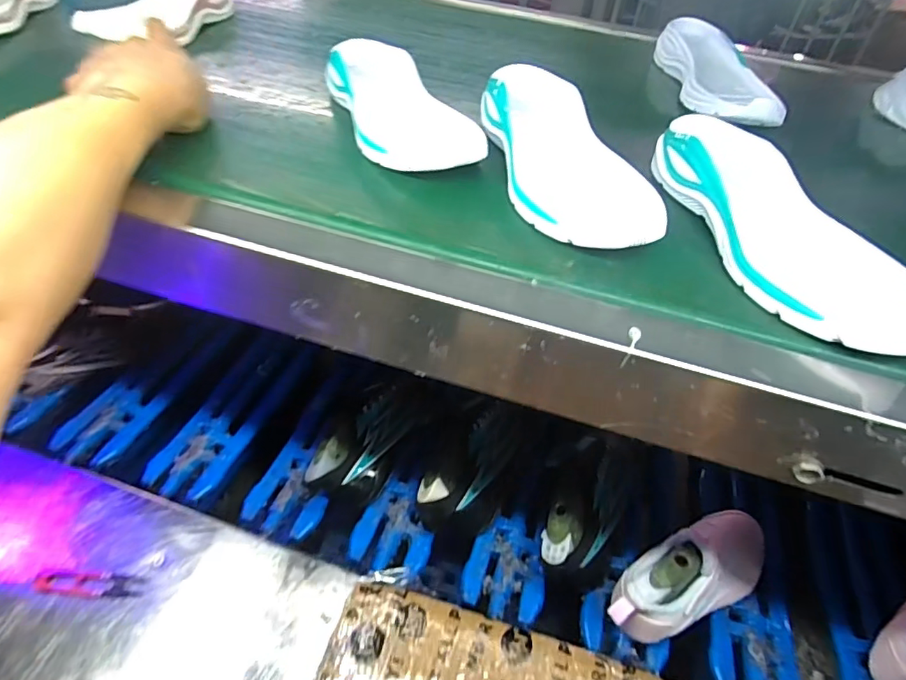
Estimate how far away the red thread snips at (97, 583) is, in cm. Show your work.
Opposite edges: (33, 582), (143, 588)
Actual span ≈ 11.1 cm
Apparent span = √((143 - 33)² + (588 - 582)²) = 110 px
Focal length ≈ 520 px
Depth = focal length · actual span / apparent span = 520 · 11.1 / 110 = 52.5 cm
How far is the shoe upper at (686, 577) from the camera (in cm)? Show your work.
Opposite edges: (609, 617), (763, 532)
Actual span ≈ 19.4 cm
Apparent span = √((763 - 609)² + (617 - 532)²) = 176 px
Depth = focal length · actual span / apparent span = 520 · 19.4 / 176 = 57.3 cm
